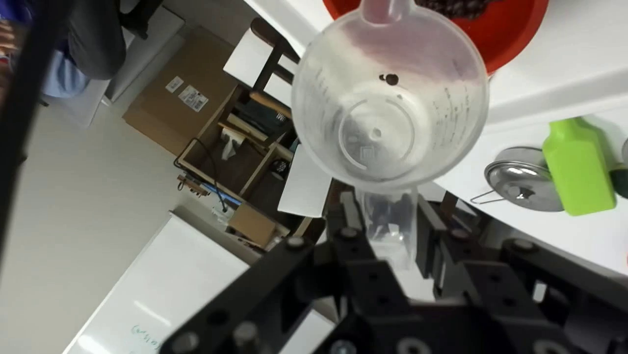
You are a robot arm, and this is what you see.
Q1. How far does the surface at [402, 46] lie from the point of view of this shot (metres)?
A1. Roughly 0.151 metres.

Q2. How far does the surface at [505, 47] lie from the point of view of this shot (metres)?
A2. Roughly 0.249 metres.

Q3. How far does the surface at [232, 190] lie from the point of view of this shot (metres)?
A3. Roughly 2.425 metres.

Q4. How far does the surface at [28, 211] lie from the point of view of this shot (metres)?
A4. Roughly 2.163 metres.

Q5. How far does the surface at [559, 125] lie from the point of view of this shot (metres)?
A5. Roughly 0.342 metres.

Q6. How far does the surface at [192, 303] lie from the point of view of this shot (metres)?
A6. Roughly 2.432 metres.

